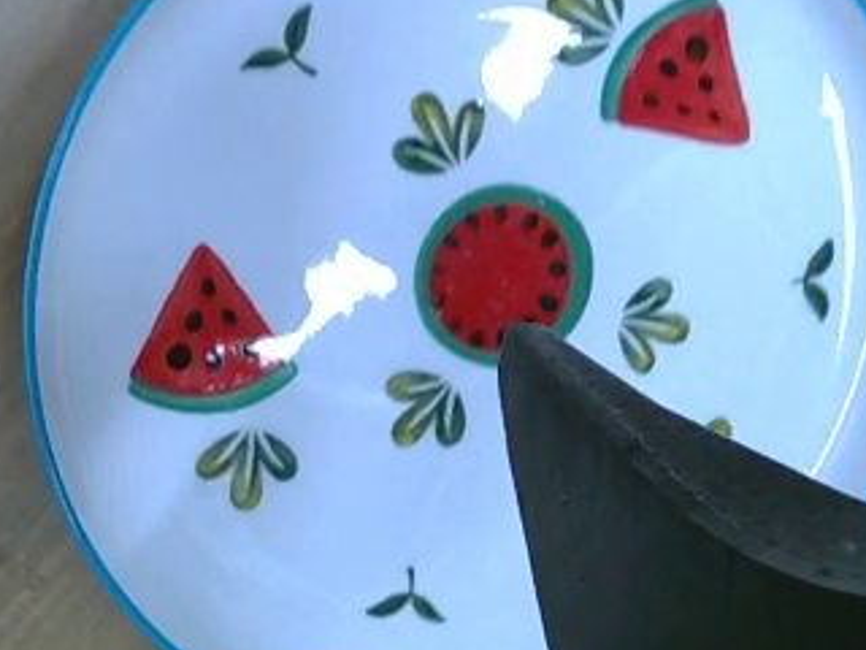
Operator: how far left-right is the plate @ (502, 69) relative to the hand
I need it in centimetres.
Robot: The sideways correction needed to align the end effector with the plate @ (502, 69) is 5.3 centimetres right.
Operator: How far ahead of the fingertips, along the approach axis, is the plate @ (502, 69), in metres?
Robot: In the gripper's forward direction, the gap from the tips to the plate @ (502, 69) measures 0.091 metres.
